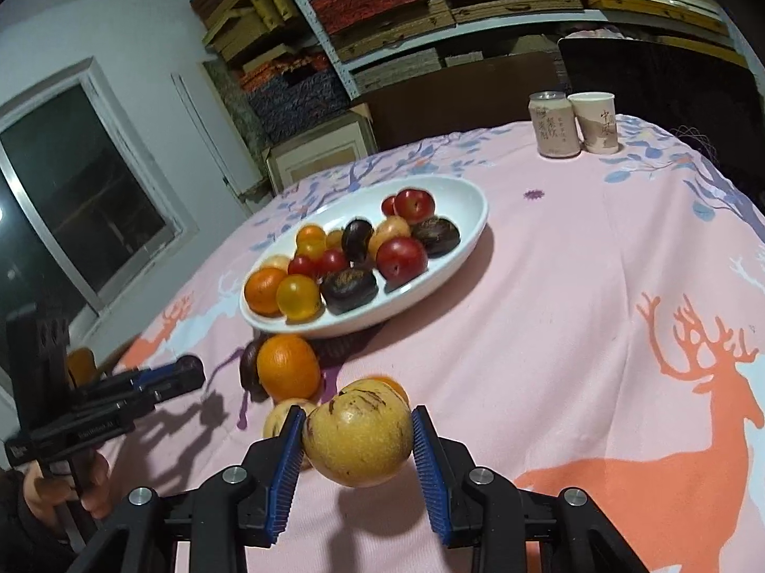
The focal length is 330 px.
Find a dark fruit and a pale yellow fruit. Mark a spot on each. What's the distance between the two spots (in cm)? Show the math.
Dark fruit: pixel (350, 288), depth ≈ 24.9 cm
Pale yellow fruit: pixel (356, 438), depth ≈ 10.4 cm
Difference in the image plane ≈ 6.9 cm
Depth difference = 24.9 − 10.4 = 14.5 cm
Distance = √(difference in the image plane² + depth difference²) = √(6.9² + 14.5²) = 16.1 cm
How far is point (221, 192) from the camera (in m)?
1.43
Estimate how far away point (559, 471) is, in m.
0.11
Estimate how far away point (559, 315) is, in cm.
17.6
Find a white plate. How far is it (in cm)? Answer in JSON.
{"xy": [461, 200], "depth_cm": 28.9}
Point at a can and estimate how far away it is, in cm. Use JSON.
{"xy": [552, 112], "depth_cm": 29.1}
